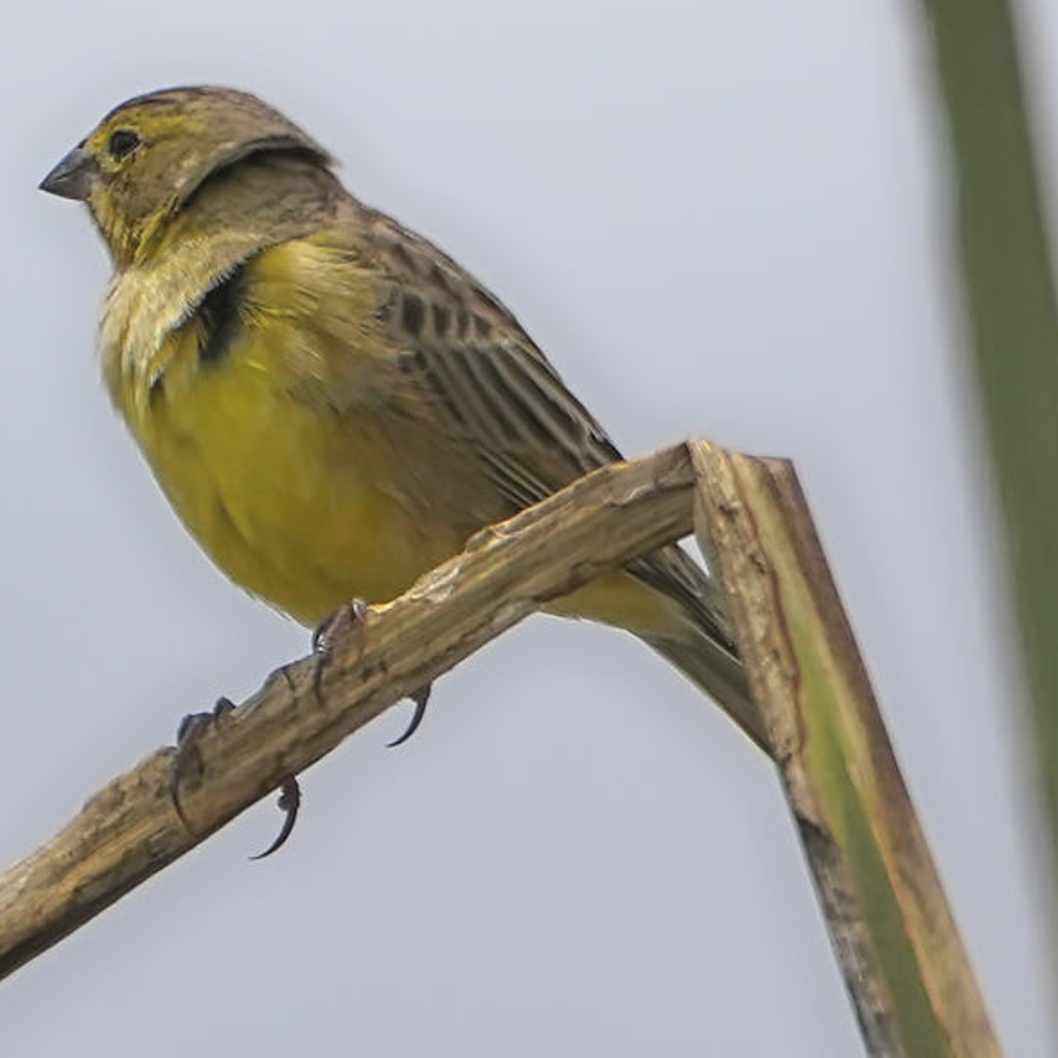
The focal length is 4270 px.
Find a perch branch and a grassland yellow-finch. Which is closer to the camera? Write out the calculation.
Perch branch: pixel (275, 737), depth ~ 44.8 cm
Grassland yellow-finch: pixel (338, 378), depth ~ 54.7 cm
Comparison: 44.8 < 54.7
Answer: perch branch
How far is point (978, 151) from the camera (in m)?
0.259
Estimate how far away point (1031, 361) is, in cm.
26.0
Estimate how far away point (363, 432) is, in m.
0.547
